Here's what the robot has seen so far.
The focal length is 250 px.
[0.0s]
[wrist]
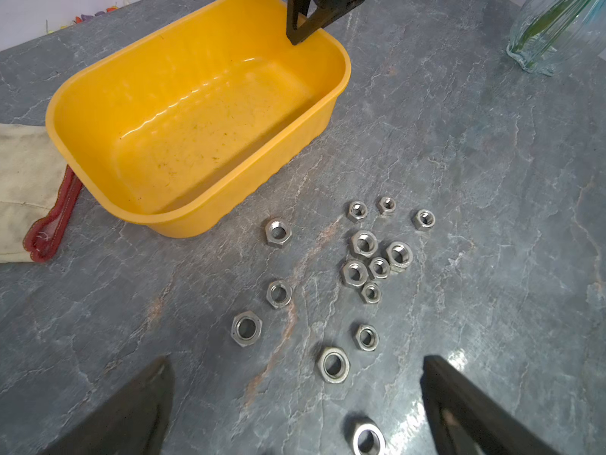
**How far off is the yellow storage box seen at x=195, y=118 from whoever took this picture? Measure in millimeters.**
Approximately 281 mm

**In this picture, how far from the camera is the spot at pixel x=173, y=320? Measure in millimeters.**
Approximately 209 mm

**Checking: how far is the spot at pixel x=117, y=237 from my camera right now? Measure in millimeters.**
Approximately 228 mm

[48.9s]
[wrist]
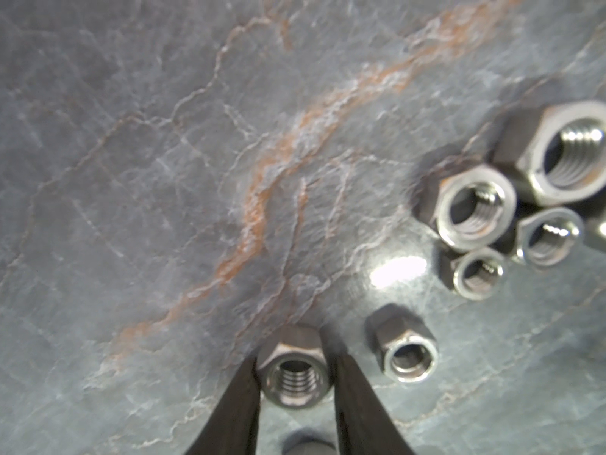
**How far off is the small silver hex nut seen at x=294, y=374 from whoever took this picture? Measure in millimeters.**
Approximately 93 mm

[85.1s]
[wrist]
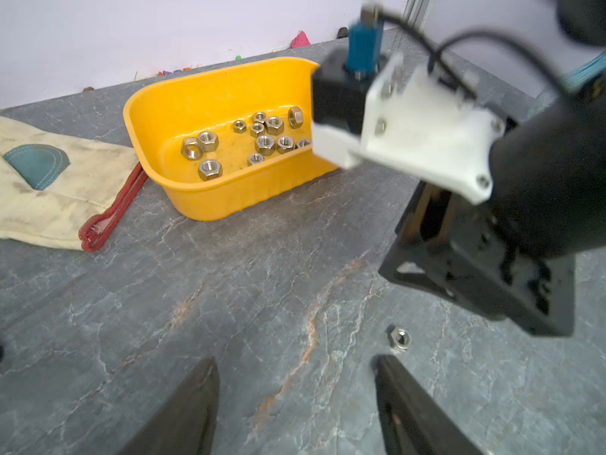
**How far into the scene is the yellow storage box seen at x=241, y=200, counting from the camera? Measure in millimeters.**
Approximately 256 mm

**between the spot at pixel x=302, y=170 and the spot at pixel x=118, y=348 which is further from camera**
The spot at pixel x=302, y=170

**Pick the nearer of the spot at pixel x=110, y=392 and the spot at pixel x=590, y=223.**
The spot at pixel x=590, y=223

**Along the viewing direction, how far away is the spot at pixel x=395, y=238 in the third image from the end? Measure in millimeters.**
Approximately 259 mm

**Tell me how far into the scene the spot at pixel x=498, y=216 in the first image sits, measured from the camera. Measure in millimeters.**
Approximately 282 mm

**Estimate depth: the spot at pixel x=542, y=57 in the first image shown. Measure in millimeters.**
Approximately 362 mm

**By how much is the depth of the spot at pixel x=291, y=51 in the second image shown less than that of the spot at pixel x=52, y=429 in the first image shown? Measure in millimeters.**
106 mm

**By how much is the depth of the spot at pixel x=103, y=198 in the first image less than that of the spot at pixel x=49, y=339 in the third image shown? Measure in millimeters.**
26 mm

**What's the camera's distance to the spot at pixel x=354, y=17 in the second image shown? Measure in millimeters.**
Approximately 68 mm

